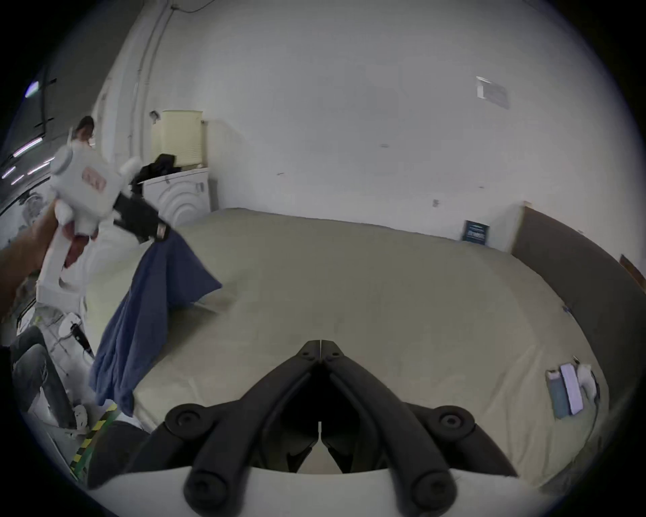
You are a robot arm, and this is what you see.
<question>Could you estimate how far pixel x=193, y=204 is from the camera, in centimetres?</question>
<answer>It's roughly 113.7 cm from the lens.</answer>
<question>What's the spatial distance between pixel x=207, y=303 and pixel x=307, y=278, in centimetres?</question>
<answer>It's about 28.0 cm.</answer>
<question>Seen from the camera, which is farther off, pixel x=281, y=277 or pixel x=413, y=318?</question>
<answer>The farther one is pixel x=281, y=277.</answer>
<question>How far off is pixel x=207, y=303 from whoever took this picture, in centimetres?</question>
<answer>About 41.6 cm from the camera.</answer>
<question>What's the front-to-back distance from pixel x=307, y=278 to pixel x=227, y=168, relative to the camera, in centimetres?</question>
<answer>Roughly 72.2 cm.</answer>
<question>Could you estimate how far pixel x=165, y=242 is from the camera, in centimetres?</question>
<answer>Estimated at 25.2 cm.</answer>
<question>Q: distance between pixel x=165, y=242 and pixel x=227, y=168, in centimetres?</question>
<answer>Estimated: 130.2 cm.</answer>
